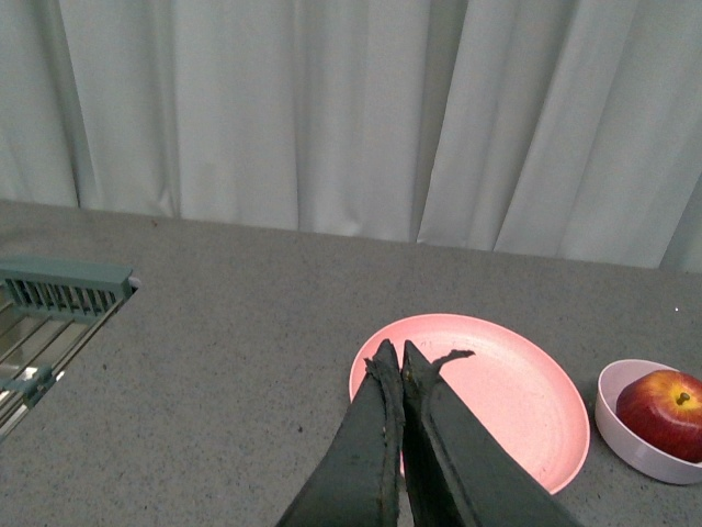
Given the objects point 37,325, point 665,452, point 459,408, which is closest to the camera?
point 459,408

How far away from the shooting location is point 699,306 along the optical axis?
2.041ft

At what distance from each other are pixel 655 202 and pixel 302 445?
0.618m

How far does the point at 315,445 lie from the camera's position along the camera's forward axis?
1.312 ft

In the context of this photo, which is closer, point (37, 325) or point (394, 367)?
point (394, 367)

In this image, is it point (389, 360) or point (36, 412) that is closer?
point (389, 360)

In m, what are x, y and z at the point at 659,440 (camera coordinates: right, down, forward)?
(0.266, 0.146, 0.373)

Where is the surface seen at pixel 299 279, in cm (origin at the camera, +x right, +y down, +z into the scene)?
(-7.2, 1.3, 62.6)

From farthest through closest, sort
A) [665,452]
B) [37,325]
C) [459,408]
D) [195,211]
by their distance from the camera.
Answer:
[195,211]
[37,325]
[665,452]
[459,408]

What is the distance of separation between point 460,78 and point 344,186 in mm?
231

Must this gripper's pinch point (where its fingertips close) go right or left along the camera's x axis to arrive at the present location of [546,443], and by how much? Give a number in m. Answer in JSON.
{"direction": "right", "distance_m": 0.173}

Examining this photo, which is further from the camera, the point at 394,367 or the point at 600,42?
the point at 600,42

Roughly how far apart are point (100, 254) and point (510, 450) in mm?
616

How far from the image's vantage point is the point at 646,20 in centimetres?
53.7

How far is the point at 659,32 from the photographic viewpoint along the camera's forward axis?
0.541 metres

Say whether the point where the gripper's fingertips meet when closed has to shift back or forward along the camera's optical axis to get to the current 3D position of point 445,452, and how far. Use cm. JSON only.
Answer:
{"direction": "back", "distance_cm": 3.5}

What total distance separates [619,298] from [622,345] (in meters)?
0.112

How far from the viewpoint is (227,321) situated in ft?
1.779

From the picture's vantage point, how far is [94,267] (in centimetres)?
62.3

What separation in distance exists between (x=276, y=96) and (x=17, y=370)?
1.593 feet

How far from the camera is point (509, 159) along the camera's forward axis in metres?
0.645

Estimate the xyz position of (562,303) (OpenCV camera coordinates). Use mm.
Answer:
(296, 47, 610)

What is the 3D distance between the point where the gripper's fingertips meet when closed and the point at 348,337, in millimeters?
431

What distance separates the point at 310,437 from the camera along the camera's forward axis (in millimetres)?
407

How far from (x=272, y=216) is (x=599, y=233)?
0.530 metres

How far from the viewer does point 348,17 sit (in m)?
0.569

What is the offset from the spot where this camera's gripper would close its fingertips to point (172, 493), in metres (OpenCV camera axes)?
(-0.156, 0.165, 0.255)
